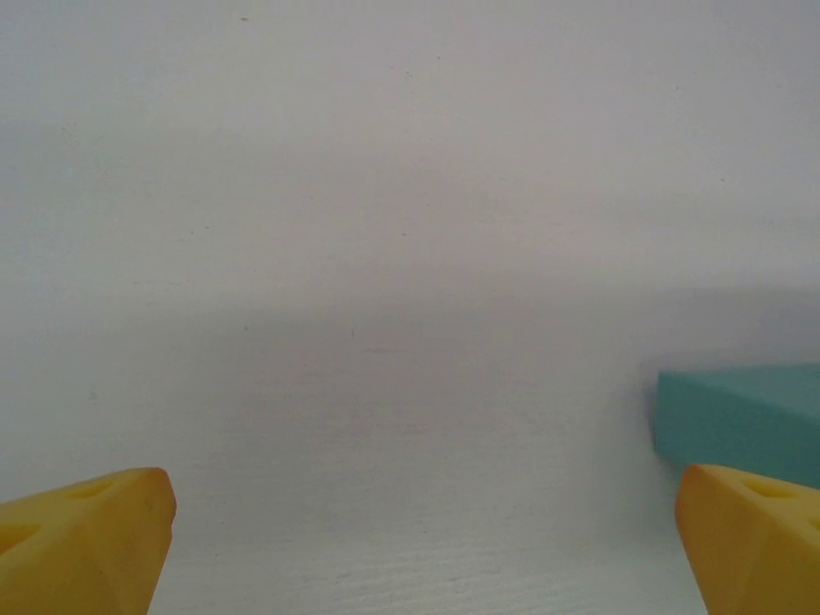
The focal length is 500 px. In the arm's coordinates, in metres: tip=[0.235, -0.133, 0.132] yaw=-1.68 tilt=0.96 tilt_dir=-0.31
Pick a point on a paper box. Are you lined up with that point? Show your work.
Paper box: pixel (737, 417)
Going straight down, the gripper lands at: (332, 529)
Error right in the picture ≈ 0.146 m
Error up in the picture ≈ 0.039 m
Picture right, in the arm's axes = (cos(yaw), sin(yaw)) = (cos(-1.68), sin(-1.68)) = (-0.109, -0.994)
Picture up, in the arm's axes = (-sin(yaw), cos(yaw)) = (0.994, -0.109)
Move = error right × picture right + error up × picture up = 0.146 × (-0.109, -0.994) + 0.039 × (0.994, -0.109) = (0.023, -0.149) m
Goal = tip + move = (0.235, -0.133) + (0.023, -0.149) = (0.258, -0.282) m
Length of the move = √(0.023² + (-0.149)²) = 0.151 m
Lined up (within 0.02 m)? 0.151 ≥ 0.02, so no
